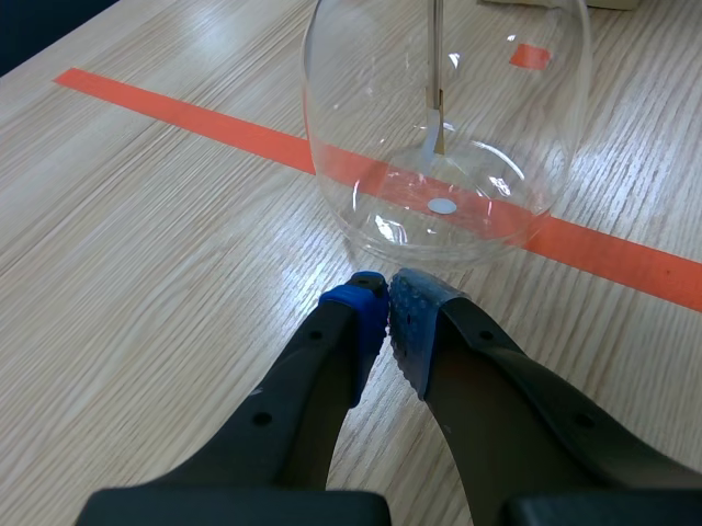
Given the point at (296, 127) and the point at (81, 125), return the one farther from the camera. the point at (81, 125)
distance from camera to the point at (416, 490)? 12.7 cm
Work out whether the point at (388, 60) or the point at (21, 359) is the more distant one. the point at (388, 60)
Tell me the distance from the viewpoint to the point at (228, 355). 16.5 cm
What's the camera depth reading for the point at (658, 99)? 19.9 cm
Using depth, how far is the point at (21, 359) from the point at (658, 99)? 30.9 cm
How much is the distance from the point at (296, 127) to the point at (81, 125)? 15.8 cm
